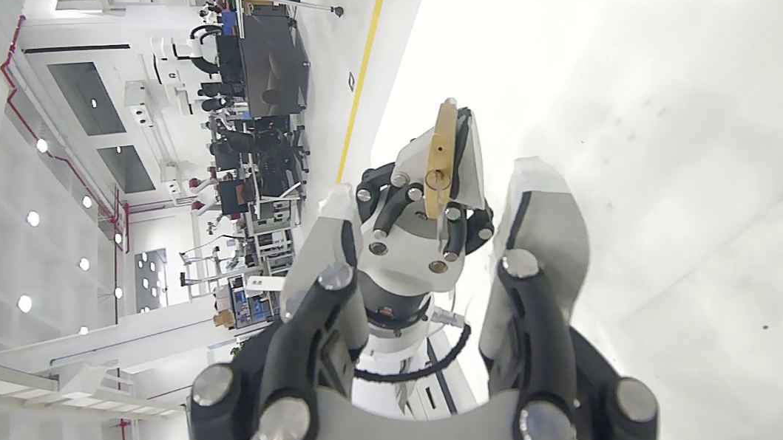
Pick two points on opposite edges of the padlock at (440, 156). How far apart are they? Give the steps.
True size ≈ 5.6 cm
Edges: (434, 217), (446, 100)
Size in pixels = √((446 - 434)² + (217 - 100)²) = 118 px
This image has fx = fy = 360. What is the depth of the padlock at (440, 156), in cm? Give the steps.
Distance from the camera = focal length × true size / size in pixels = 360 × 5.6 / 118 = 17.1 cm
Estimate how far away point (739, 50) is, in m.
0.213
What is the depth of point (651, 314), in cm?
29.4
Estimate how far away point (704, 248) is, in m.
0.250
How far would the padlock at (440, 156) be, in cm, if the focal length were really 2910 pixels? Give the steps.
Distance from the camera = focal length × true size / size in pixels = 2910 × 5.6 / 118 = 138.1 cm
